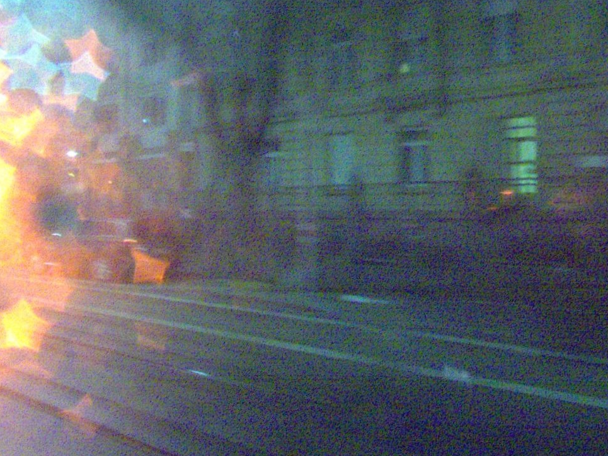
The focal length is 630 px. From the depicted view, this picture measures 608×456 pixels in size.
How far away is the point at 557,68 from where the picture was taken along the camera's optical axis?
17.9 m

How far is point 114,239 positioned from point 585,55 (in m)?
13.4

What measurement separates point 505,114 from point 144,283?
466 inches

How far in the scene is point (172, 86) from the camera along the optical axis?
28439 millimetres

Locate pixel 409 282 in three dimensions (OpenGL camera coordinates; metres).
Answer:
(2.01, -1.01, -12.26)

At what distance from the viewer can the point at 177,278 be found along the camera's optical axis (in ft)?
46.6

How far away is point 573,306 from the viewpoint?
960 centimetres

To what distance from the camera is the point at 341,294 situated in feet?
35.8

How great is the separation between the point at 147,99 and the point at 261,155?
19.6 m

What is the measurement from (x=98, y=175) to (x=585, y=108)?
2408 centimetres

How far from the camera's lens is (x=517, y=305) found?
9.77 metres

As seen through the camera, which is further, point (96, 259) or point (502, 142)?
point (502, 142)

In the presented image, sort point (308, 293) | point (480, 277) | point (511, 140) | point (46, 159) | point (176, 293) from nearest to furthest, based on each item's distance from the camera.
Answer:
1. point (308, 293)
2. point (176, 293)
3. point (480, 277)
4. point (511, 140)
5. point (46, 159)

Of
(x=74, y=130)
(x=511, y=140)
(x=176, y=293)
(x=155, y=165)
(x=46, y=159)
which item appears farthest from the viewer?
(x=46, y=159)

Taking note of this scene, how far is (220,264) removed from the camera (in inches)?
639

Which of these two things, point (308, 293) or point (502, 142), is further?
point (502, 142)

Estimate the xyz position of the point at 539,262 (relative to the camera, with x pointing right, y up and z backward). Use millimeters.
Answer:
(4668, -651, -12806)

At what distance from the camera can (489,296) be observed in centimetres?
1060

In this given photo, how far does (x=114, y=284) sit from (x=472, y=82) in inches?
491

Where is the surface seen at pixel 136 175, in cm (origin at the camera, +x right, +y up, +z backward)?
(-826, 252, -3040)

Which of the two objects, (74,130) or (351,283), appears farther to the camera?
(74,130)

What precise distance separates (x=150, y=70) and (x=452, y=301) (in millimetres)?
23415

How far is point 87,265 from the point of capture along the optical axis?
14211mm
